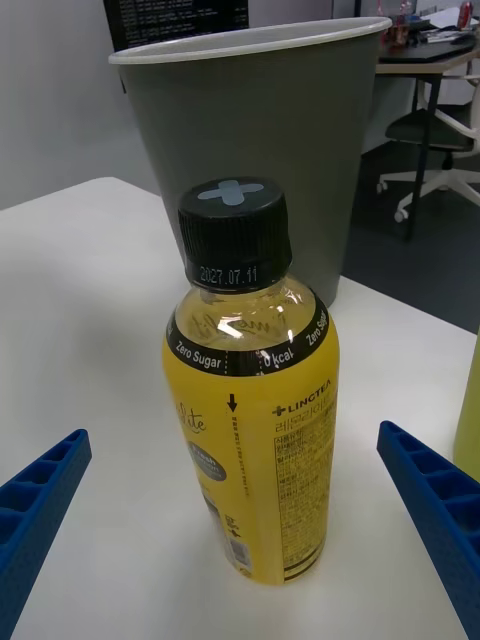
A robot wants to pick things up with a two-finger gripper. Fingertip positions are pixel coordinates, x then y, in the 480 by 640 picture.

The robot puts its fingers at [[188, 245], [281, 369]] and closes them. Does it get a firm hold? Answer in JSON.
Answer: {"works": true}

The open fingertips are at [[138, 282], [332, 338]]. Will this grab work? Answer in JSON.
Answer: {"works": true}

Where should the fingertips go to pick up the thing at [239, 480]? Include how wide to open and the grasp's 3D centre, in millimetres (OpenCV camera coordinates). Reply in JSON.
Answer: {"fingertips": [[152, 315], [326, 295]], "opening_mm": 52, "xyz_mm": [1, -5, 118]}

